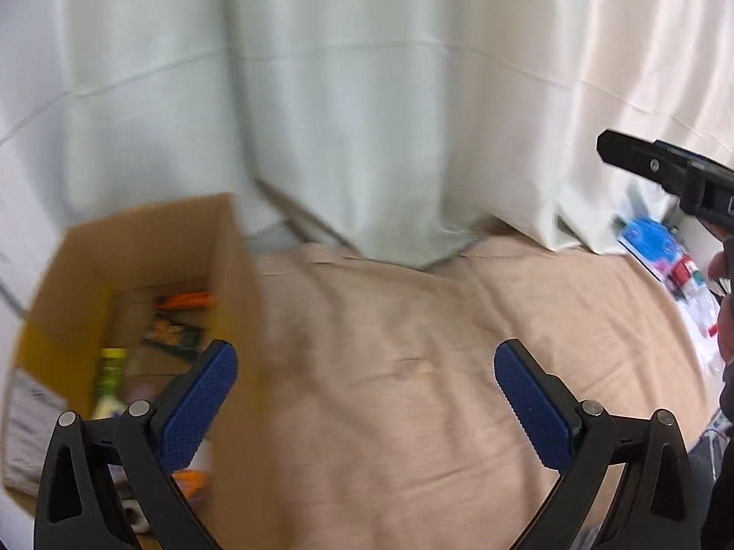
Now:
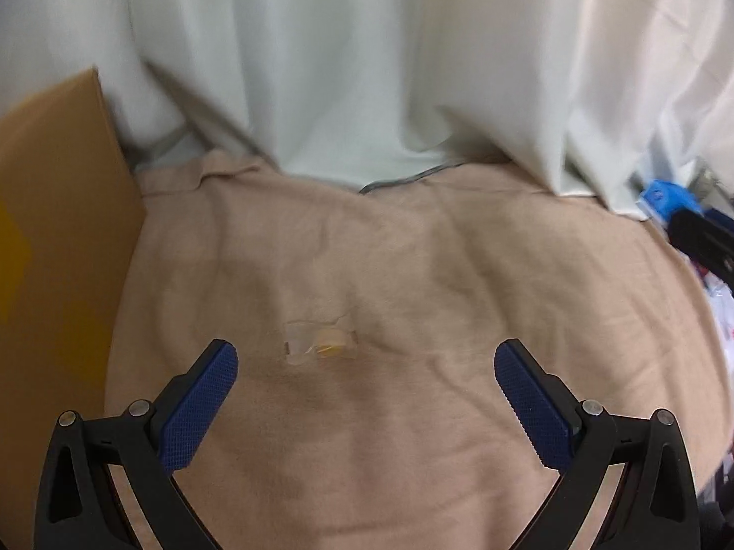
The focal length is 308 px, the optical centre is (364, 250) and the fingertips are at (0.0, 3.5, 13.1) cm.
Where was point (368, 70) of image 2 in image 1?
[421, 182]
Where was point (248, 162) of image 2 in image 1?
[340, 252]
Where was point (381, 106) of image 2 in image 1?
[429, 203]
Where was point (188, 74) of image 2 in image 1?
[297, 196]
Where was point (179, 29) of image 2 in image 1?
[295, 166]
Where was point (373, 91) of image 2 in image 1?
[424, 194]
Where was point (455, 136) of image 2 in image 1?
[480, 219]
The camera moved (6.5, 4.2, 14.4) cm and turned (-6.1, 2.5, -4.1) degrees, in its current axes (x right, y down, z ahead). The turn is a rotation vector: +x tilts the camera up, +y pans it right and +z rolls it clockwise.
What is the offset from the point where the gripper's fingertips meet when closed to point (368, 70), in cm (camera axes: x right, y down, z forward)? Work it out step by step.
Same point in image 1: (421, 182)
Lens distortion: too large to triangulate
Depth by eye ≈ 26.4 cm
Right of the camera ≈ 0.3 cm
Down from the camera ≈ -17.6 cm
From the fingertips = (right, down, depth) - fingertips = (0.3, -17.6, 26.4) - (0.0, 3.5, 13.1) = (0.3, -21.1, 13.3) cm
Would the fingertips close on that exact spot? no
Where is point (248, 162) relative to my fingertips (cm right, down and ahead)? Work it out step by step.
Same point in image 1: (340, 252)
Lens distortion: too large to triangulate
Depth by eye ≈ 28.5 cm
Right of the camera ≈ -11.7 cm
Down from the camera ≈ -8.8 cm
From the fingertips = (right, down, depth) - fingertips = (-11.7, -8.8, 28.5) - (0.0, 3.5, 13.1) = (-11.7, -12.3, 15.4) cm
Would the fingertips close on that exact spot? no
